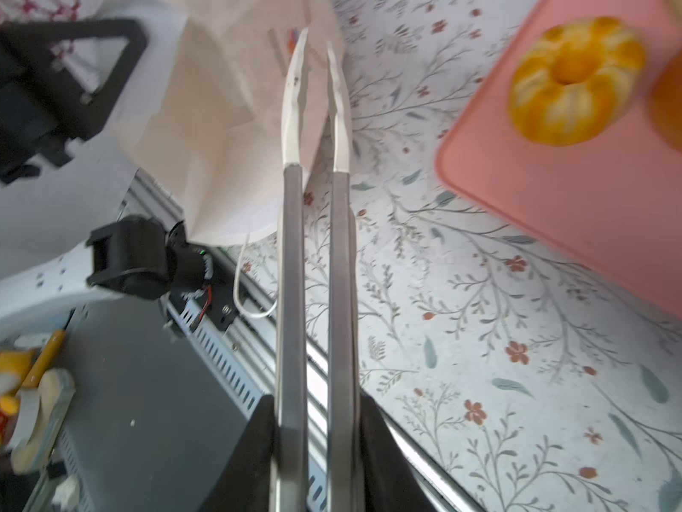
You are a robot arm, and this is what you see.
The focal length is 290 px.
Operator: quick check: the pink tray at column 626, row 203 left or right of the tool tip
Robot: right
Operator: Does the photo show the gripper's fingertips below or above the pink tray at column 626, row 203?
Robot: below
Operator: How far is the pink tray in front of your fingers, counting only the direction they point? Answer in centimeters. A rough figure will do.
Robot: 16
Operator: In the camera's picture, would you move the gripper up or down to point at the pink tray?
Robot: up
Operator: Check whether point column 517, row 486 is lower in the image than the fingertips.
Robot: yes
